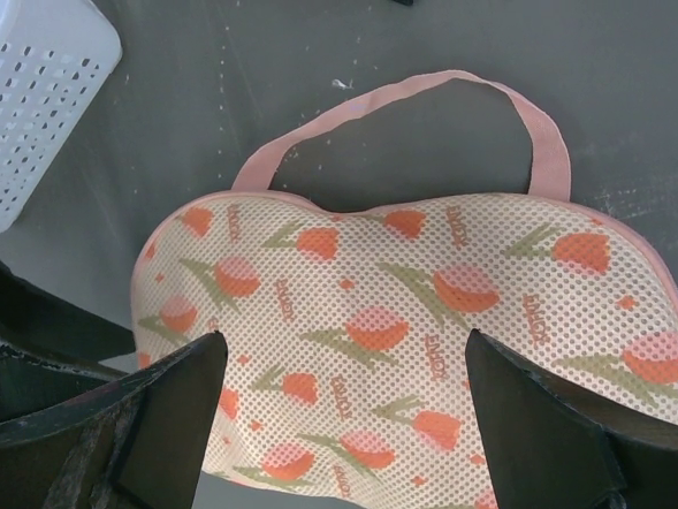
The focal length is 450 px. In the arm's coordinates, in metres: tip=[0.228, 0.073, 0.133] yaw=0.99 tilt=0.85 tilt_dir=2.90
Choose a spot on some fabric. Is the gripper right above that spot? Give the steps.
Fabric: at (343, 341)
Going straight down, the gripper lands at: (400, 310)
Error right in the image ≈ -0.028 m
Error up in the image ≈ -0.017 m
Image right, in the arm's axes = (cos(yaw), sin(yaw)) = (cos(0.99), sin(0.99)) = (0.549, 0.836)
Image up, in the arm's axes = (-sin(yaw), cos(yaw)) = (-0.836, 0.549)
Move = error right * image right + error up * image up = -0.028 * (0.549, 0.836) + (-0.017) * (-0.836, 0.549) = (-0.001, -0.033) m
Target = tip + move = (0.228, 0.073) + (-0.001, -0.033) = (0.227, 0.040) m
Length of the move = sqrt((-0.001)^2 + (-0.033)^2) = 0.033 m
Lined up (within 0.02 m)? 0.033 >= 0.02, so no
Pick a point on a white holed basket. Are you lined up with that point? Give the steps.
White holed basket: at (36, 104)
Going straight down, the gripper lands at: (400, 310)
Error right in the image ≈ -0.232 m
Error up in the image ≈ 0.116 m
Image right, in the arm's axes = (cos(yaw), sin(yaw)) = (cos(0.99), sin(0.99)) = (0.549, 0.836)
Image up, in the arm's axes = (-sin(yaw), cos(yaw)) = (-0.836, 0.549)
Move = error right * image right + error up * image up = -0.232 * (0.549, 0.836) + 0.116 * (-0.836, 0.549) = (-0.224, -0.130) m
Target = tip + move = (0.228, 0.073) + (-0.224, -0.130) = (0.004, -0.057) m
Length of the move = sqrt((-0.224)^2 + (-0.130)^2) = 0.259 m
Lined up (within 0.02 m)? 0.259 >= 0.02, so no
